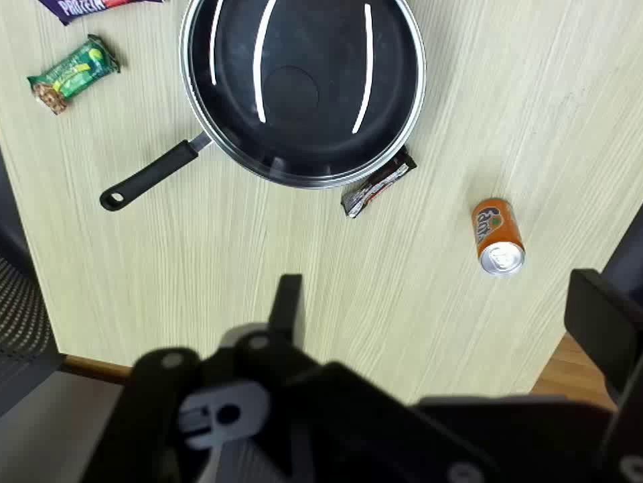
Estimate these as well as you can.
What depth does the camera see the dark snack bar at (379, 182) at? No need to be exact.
26 inches
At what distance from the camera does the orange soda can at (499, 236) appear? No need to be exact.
23 inches
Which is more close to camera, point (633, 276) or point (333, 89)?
point (333, 89)
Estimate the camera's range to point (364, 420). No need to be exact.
3 inches
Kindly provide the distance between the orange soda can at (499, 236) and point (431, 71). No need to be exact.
9 inches
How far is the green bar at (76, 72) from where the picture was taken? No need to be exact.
25 inches
